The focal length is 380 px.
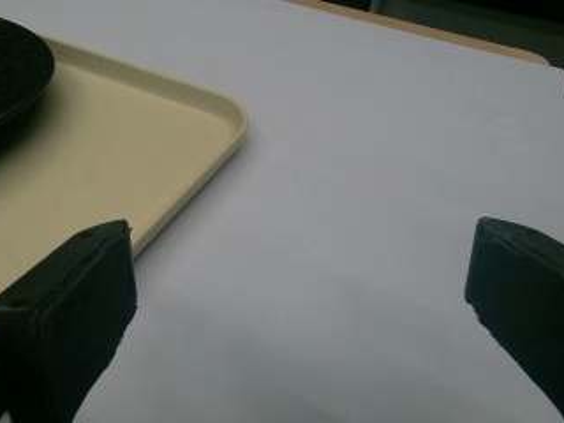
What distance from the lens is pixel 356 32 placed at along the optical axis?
391mm

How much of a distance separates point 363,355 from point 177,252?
0.297 ft

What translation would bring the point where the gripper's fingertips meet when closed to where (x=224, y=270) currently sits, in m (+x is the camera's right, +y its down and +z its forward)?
(-0.030, 0.020, 0.057)

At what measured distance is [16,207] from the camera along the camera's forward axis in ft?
0.582

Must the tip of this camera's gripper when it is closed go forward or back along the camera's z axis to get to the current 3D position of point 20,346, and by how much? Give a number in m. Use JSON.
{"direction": "back", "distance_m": 0.057}

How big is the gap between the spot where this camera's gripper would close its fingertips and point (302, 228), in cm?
8.2

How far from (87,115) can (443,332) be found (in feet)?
0.759

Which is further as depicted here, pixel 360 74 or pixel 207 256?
pixel 360 74

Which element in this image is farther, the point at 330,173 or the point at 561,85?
the point at 561,85

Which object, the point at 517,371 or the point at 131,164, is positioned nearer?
the point at 517,371

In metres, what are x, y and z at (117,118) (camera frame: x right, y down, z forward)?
(-0.103, -0.058, 0.236)

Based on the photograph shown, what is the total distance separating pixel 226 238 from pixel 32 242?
8.6cm

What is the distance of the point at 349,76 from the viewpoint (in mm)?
320

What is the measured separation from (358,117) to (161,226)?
0.556 feet

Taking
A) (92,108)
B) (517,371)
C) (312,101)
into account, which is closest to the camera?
(517,371)

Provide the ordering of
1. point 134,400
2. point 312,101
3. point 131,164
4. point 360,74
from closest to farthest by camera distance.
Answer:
point 134,400, point 131,164, point 312,101, point 360,74

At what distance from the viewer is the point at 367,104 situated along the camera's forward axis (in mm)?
291

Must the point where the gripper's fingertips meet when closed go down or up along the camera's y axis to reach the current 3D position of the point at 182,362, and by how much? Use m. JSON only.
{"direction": "down", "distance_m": 0.049}

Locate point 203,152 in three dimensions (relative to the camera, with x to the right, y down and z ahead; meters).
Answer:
(-0.046, -0.035, 0.223)

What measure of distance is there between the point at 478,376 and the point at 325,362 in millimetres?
61

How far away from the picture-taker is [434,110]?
0.297 m

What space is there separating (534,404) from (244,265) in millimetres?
125

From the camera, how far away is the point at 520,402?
147 mm

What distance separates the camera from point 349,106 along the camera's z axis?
28.5 centimetres

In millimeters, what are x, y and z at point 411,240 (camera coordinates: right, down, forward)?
(66, 15, 198)

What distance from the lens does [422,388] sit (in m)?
0.145

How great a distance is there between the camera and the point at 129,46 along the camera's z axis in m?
0.308
